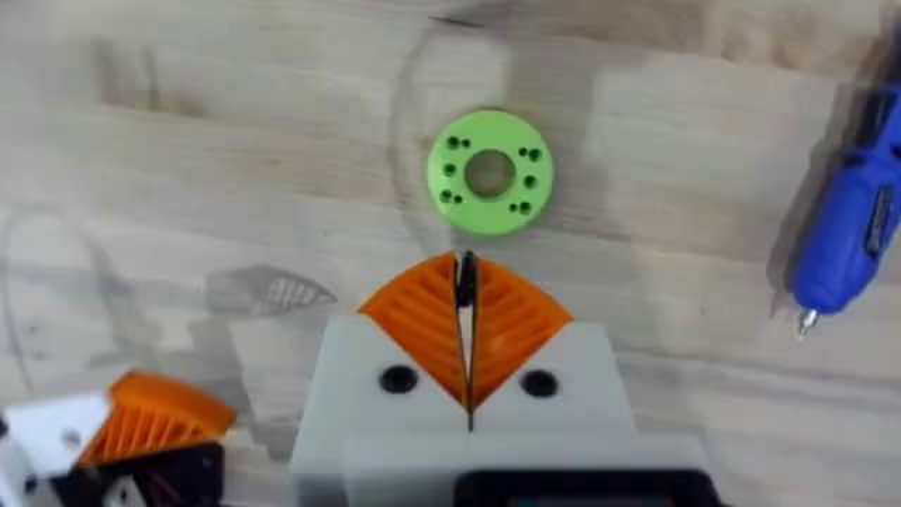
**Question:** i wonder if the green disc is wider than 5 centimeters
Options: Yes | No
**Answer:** Yes

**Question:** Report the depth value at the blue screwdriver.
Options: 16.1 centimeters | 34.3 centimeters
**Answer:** 34.3 centimeters

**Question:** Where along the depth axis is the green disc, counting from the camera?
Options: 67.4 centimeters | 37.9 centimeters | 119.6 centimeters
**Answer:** 37.9 centimeters

